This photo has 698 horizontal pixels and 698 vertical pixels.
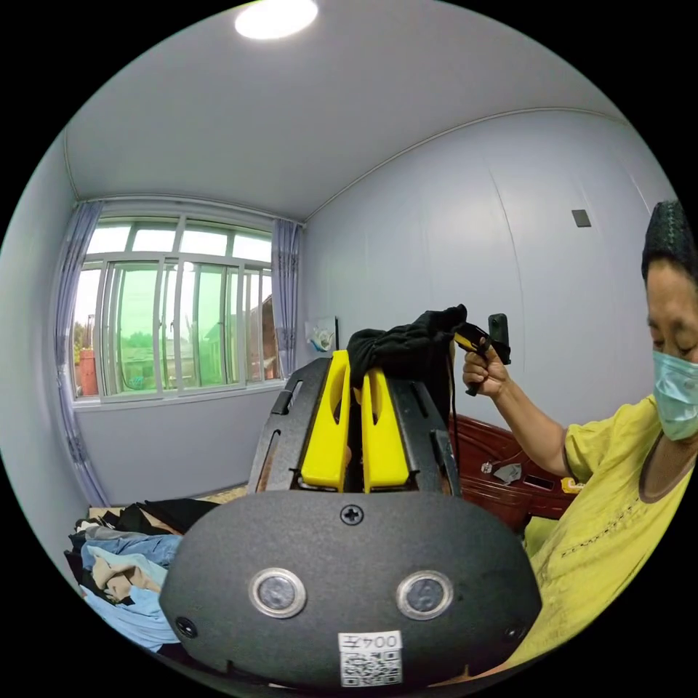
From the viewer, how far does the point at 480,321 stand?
114.8 centimetres
